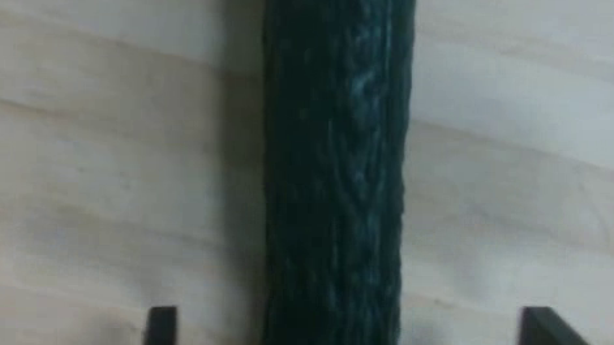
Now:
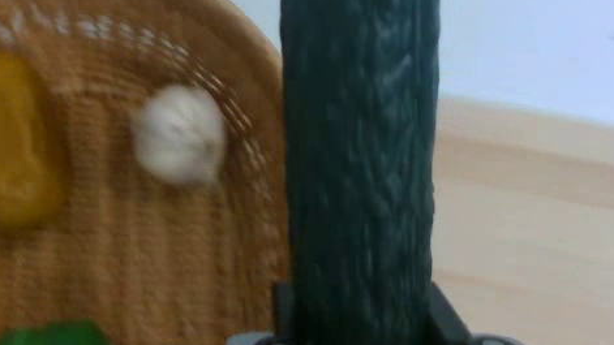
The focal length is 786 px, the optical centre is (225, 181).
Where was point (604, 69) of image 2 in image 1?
out of view
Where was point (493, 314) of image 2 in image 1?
out of view
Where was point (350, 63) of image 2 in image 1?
moved
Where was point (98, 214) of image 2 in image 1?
out of view
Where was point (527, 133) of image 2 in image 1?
out of view
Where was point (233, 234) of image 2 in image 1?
out of view
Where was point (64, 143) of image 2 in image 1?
out of view
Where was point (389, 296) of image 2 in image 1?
moved
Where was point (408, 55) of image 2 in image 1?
moved
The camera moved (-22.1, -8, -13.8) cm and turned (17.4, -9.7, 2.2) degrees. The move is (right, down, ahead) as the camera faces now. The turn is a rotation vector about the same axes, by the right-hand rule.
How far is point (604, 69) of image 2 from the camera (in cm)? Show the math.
Same point in image 1: out of view, so can't triangulate
Depth ≈ 41.0 cm
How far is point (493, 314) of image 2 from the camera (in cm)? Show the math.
Same point in image 1: out of view, so can't triangulate
Depth ≈ 38.2 cm
